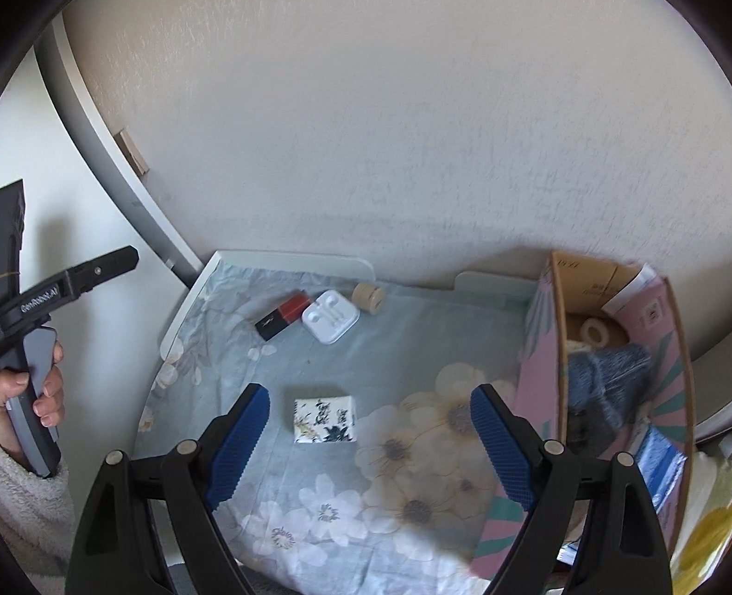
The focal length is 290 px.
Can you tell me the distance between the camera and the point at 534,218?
205mm

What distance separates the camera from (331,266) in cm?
35.1

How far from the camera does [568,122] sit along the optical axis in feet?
0.42

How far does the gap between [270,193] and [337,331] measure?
0.550ft

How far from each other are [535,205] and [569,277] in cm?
8.5

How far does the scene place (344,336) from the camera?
0.30 meters

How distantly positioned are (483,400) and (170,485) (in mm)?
104

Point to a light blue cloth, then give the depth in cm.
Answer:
[400,346], 28.7 cm

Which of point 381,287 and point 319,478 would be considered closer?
point 319,478

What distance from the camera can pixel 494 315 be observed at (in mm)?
288

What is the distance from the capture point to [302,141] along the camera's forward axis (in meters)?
0.22

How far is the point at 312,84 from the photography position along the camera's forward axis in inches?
6.77

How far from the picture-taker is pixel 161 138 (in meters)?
0.24

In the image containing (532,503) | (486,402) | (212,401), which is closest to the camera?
(532,503)

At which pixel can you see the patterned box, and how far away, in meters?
[325, 420], 0.236 meters

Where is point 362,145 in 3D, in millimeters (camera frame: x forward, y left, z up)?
(208, 3, 124)

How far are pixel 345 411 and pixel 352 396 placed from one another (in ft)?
0.08

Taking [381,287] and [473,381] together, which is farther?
[381,287]

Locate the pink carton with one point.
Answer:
(663, 337)

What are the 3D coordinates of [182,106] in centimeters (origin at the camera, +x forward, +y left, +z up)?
(20.1, 19.3, 20.4)
